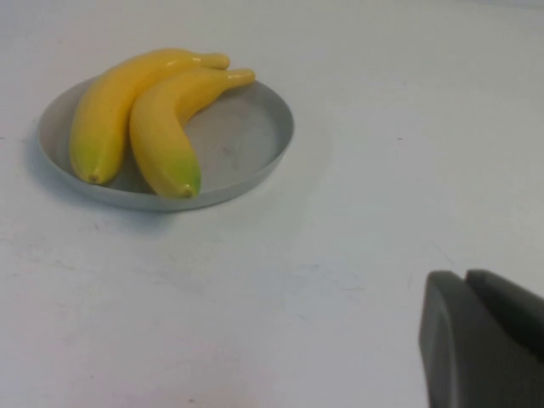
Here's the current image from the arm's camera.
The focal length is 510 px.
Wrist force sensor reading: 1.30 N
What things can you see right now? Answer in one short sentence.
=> I can see two bananas on a round grey plate, a pale tabletop, and part of my dark gripper.
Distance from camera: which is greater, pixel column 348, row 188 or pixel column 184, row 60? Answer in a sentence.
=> Pixel column 184, row 60 lies farther out.
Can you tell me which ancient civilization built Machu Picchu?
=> The Inca
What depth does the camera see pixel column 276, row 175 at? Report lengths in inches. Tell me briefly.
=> 15.2 inches.
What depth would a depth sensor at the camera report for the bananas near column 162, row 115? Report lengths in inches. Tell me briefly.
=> 14.1 inches or so.
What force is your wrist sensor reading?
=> 1.30 N
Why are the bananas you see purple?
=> They aren't purple; they're yellow.
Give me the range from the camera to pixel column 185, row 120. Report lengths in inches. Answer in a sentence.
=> It's roughly 16.1 inches from the lens.
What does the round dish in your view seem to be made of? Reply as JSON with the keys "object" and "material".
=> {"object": "round dish", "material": "metal"}
